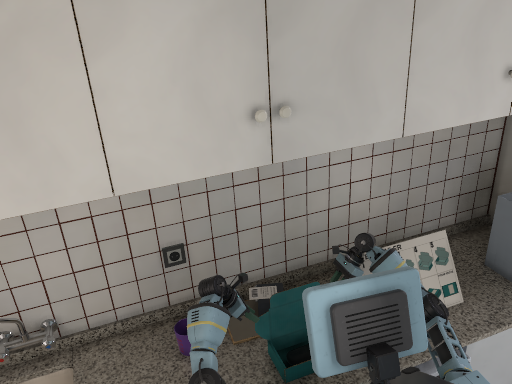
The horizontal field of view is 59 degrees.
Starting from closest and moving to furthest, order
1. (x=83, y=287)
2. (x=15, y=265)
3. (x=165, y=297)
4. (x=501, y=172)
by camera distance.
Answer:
(x=15, y=265) < (x=83, y=287) < (x=165, y=297) < (x=501, y=172)

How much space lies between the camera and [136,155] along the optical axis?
121.2 cm

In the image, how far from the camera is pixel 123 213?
5.305 feet

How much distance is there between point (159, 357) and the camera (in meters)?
1.662

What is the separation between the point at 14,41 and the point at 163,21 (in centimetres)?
33.9

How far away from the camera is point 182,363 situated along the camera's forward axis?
64.18 inches

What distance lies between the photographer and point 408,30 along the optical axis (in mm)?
1370

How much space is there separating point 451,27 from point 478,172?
1.017 meters

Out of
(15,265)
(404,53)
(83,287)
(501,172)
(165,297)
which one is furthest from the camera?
(501,172)

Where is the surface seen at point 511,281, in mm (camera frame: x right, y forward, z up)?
(1098, 1931, -385)

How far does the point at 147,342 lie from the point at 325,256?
2.802 ft

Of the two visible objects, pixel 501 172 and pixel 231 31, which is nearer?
pixel 231 31

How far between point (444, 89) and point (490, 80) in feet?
0.656

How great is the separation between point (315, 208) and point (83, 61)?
114.9cm

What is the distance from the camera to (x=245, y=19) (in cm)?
117.7

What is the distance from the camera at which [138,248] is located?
5.553 ft

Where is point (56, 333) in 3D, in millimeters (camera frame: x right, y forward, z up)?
(-757, 1706, -537)

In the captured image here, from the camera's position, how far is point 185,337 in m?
1.612

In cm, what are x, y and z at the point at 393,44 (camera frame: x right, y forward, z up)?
(41.9, 137.0, 45.0)

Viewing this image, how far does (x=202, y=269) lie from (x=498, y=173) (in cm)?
154.8

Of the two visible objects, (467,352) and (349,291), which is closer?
(349,291)

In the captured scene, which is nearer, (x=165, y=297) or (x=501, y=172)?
(x=165, y=297)

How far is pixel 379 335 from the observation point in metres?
1.113
